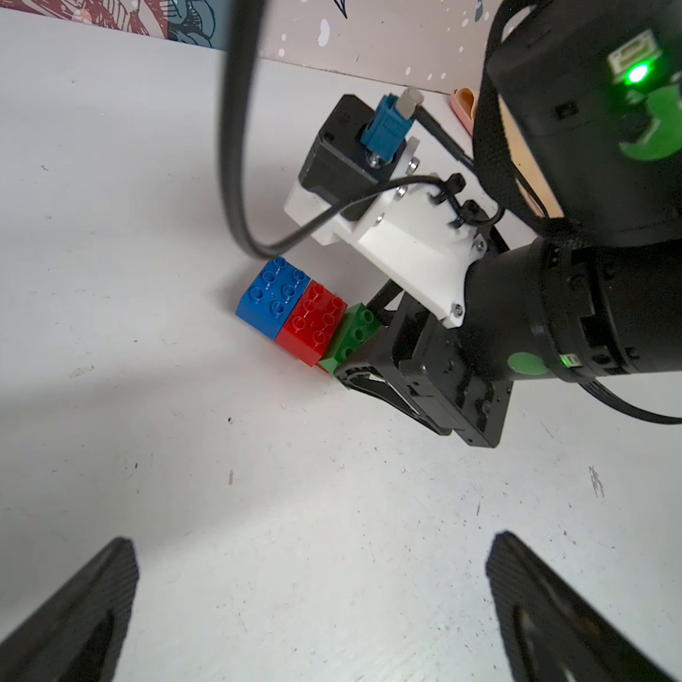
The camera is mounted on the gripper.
**Is my end effector aligned on the joined blue brick at pixel (271, 296) inside 0.5 inches?**
No

**Can you tell how far the joined blue brick at pixel (271, 296) is from the camera?**
10.5 inches

